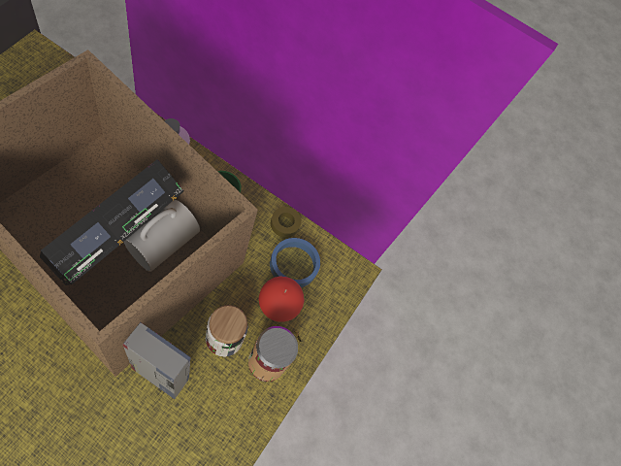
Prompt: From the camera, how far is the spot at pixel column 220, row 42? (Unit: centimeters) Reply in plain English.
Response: Depth: 133.1 cm.

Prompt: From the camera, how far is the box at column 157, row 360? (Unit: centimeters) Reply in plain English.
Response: Depth: 76.5 cm.

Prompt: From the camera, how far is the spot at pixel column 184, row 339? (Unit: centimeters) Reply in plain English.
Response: Depth: 95.7 cm.

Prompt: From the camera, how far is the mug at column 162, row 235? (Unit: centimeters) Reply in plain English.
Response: Depth: 94.8 cm.

